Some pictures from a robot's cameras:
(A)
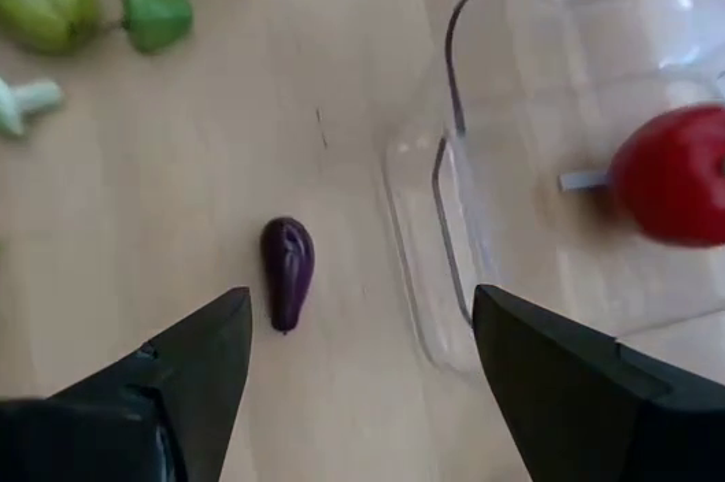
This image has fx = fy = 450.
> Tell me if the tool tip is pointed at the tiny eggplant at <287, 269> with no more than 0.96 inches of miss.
Nope
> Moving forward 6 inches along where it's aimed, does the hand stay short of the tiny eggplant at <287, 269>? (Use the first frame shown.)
Nope
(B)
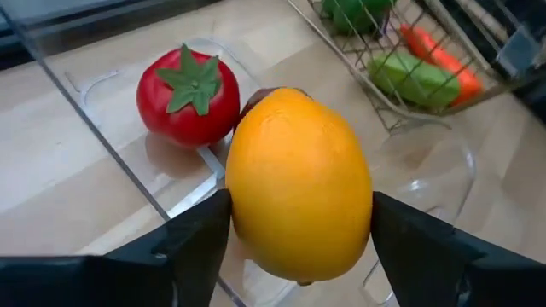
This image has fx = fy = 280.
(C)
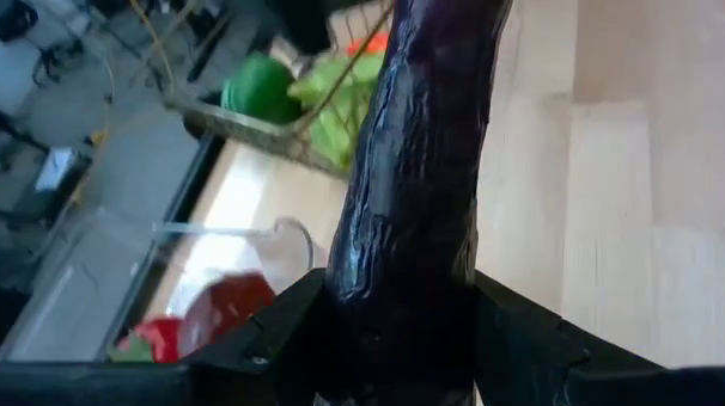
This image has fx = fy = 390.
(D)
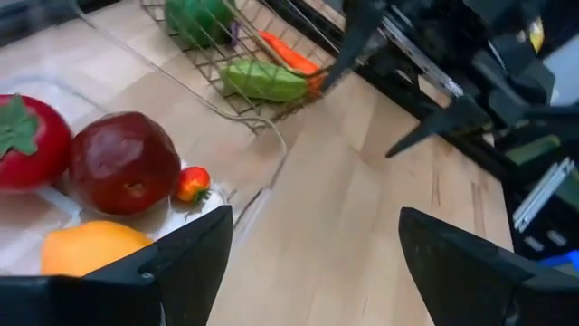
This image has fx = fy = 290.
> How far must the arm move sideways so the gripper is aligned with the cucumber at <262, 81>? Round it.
Left: 2 inches
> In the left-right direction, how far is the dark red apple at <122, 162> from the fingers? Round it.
Left: 5 inches
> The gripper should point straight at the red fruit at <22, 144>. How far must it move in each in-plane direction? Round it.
Left: 7 inches; up: 0 inches
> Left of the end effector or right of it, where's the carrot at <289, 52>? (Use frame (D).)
Left
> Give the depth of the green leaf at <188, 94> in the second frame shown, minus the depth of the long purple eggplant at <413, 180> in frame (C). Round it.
4 inches
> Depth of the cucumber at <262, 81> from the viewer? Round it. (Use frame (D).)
14 inches
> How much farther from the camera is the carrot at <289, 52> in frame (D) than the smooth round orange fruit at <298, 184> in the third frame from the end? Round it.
13 inches
